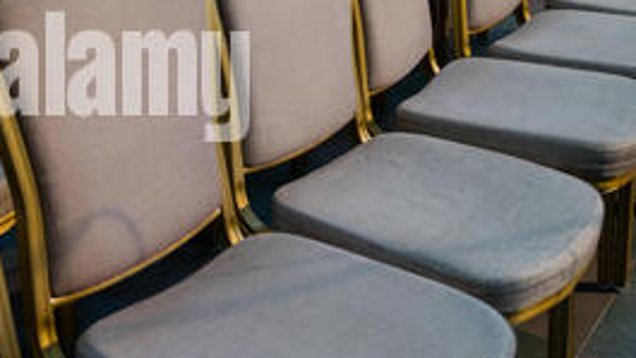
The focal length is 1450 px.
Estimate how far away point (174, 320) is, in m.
1.675
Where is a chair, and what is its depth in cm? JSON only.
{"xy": [337, 90], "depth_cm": 203.2}
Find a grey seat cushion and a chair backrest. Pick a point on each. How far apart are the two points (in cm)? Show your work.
Grey seat cushion: pixel (296, 349), depth: about 160.6 cm
Chair backrest: pixel (111, 140), depth: about 167.8 cm
Gap across the image: about 30.8 cm
Depth gap = 167.8 - 160.6 = 7.2 cm
Total distance = sqrt(gap across the image^2 + depth gap^2) = sqrt(30.8^2 + 7.2^2) = 31.6 cm
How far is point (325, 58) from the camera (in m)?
2.000
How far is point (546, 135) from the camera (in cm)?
206.3
